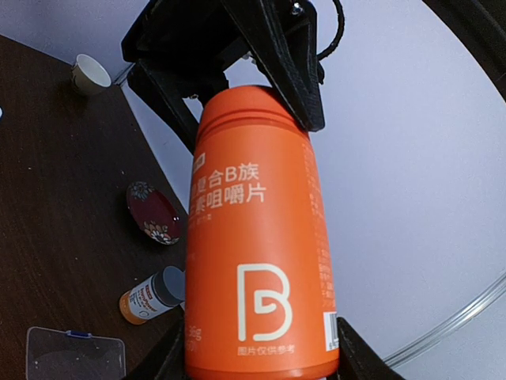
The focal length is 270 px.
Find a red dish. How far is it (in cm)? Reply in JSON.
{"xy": [152, 210], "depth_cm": 55.3}
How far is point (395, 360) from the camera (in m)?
0.569
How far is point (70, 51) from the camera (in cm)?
55.8
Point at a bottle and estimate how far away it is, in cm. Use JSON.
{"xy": [261, 316], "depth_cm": 6.5}
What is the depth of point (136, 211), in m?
0.499
